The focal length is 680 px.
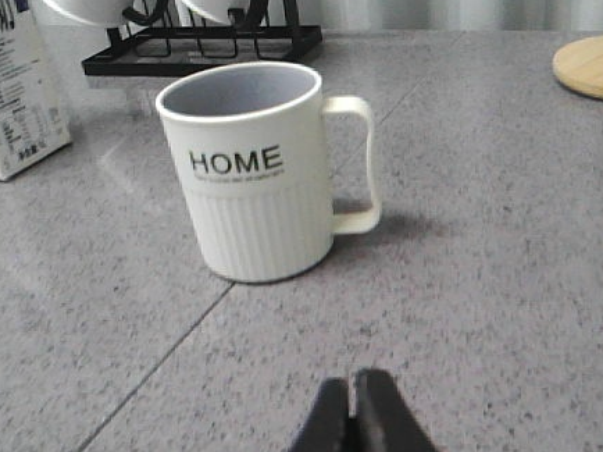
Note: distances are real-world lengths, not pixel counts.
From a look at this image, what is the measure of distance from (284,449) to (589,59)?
1.433 feet

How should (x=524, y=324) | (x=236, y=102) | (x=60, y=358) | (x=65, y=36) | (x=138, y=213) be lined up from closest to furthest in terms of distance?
(x=524, y=324) < (x=60, y=358) < (x=236, y=102) < (x=138, y=213) < (x=65, y=36)

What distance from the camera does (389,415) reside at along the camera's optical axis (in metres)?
0.095

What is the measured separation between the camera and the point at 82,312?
0.367 metres

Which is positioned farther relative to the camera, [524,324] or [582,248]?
[582,248]

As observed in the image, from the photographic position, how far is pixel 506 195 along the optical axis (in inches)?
16.27

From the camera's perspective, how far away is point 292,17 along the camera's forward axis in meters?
0.695

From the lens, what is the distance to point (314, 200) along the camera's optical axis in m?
0.354

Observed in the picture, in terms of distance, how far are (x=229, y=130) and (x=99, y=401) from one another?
0.439 feet

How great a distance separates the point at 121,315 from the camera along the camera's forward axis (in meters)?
0.361

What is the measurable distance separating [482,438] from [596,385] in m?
0.055

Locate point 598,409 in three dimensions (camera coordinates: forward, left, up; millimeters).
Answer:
(264, -117, -73)

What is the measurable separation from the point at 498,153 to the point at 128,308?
0.857 ft

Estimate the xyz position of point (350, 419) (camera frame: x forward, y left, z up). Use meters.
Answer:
(0.096, -0.007, -0.027)

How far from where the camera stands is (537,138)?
0.473 m

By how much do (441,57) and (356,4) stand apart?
0.172 m

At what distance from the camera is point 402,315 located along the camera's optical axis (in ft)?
1.079

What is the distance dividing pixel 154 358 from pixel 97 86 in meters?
0.429

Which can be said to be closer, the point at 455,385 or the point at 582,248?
the point at 455,385

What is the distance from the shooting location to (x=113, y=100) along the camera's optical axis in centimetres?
64.9

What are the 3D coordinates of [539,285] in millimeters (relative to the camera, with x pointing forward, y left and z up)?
(334, -119, -30)

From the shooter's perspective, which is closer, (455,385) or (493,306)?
(455,385)

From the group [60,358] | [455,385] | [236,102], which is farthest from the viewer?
[236,102]
